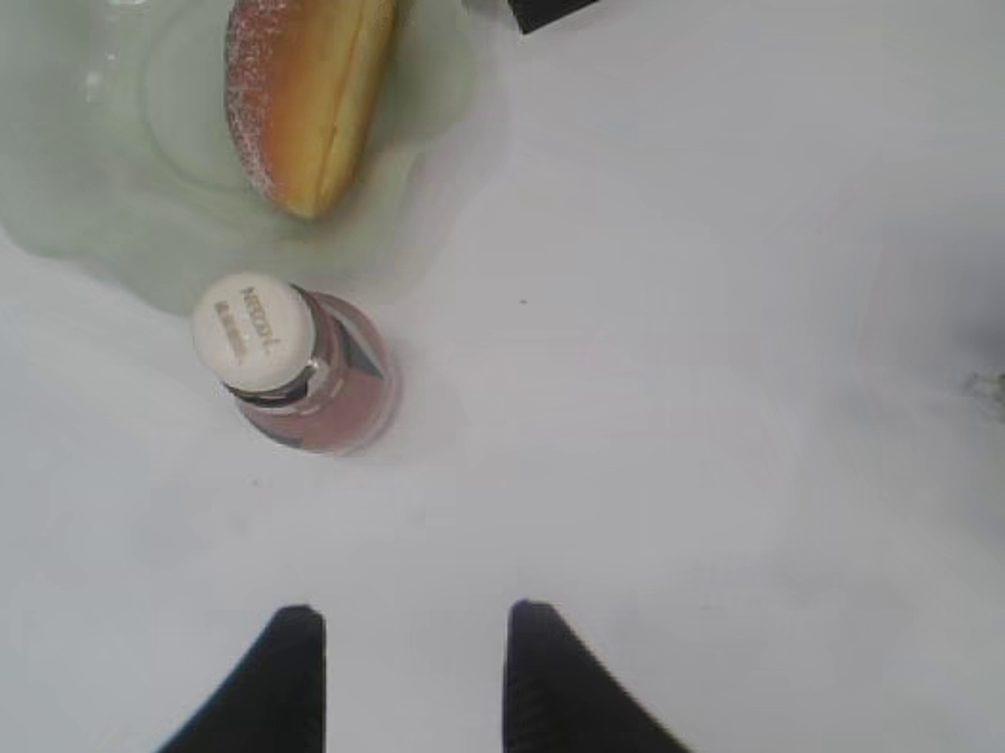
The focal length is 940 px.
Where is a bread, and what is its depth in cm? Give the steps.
Position in the image: (304, 58)
Edge pixels: (227, 109), (372, 109)
Size in the image = 372 - 227 = 145 px
Actual size ~ 5.7 cm
Distance from the camera = focal length * actual size / size in the image = 940 * 5.7 / 145 = 37.0 cm
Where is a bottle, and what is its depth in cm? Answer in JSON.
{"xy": [304, 363], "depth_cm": 26.0}
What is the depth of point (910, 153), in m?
0.40
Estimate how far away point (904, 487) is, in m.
0.39
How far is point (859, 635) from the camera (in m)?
0.39
